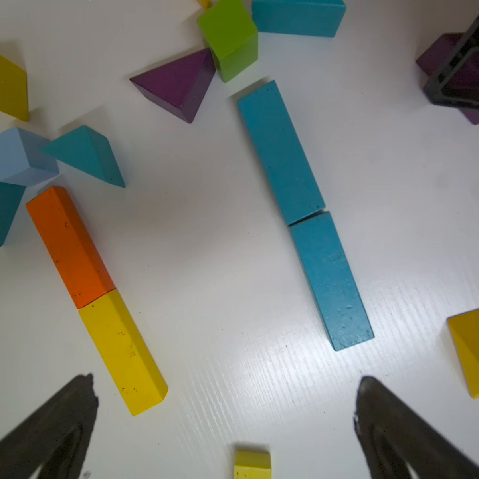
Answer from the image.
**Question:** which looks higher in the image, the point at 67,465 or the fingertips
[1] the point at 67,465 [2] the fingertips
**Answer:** 2

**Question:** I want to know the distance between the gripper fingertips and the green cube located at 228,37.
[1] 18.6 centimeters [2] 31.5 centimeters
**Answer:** 1

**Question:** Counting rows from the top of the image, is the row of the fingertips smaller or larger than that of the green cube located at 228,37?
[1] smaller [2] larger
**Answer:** 2

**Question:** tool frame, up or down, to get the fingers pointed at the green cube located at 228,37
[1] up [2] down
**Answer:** 1

